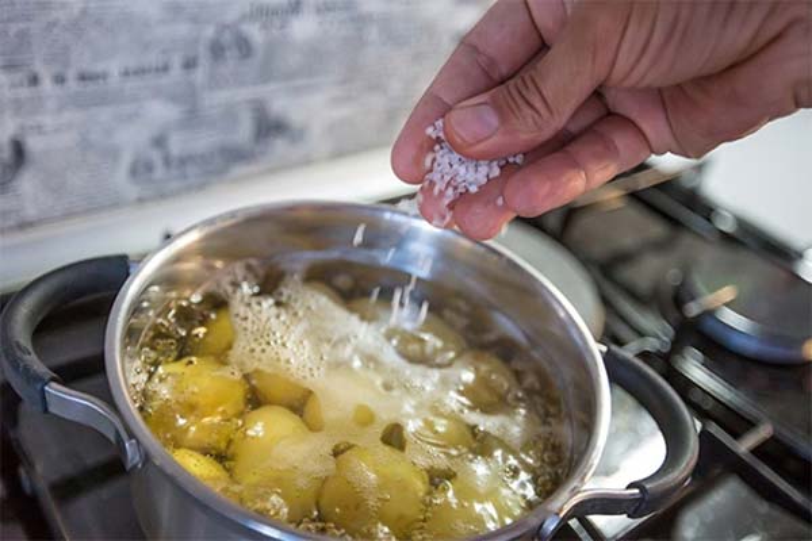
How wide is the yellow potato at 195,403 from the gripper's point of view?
~1.6 in
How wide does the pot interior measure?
~8.0 in
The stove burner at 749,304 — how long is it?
~3.0 in
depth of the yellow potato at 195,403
~21.7 in
